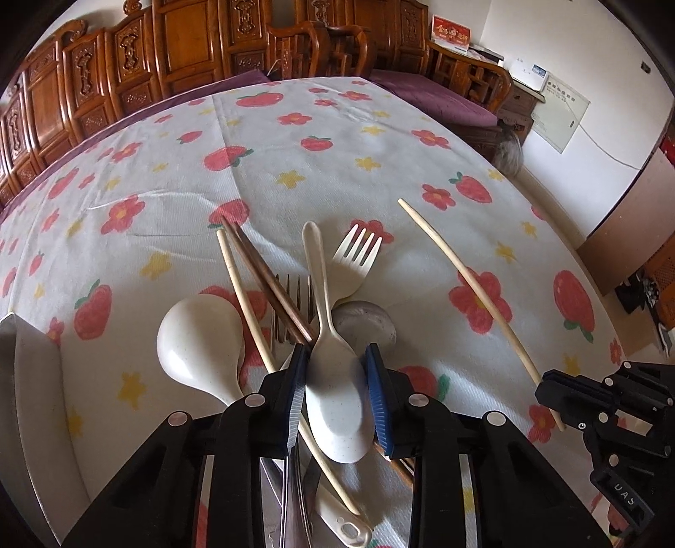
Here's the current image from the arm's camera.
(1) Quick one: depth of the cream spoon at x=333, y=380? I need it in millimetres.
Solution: 111 mm or so.
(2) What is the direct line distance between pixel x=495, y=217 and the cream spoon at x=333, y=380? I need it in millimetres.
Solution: approx 228 mm
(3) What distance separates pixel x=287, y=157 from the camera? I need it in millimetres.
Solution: Pixel x=287, y=157 sits about 234 mm away.
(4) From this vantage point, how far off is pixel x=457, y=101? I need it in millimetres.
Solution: 691 mm, roughly.
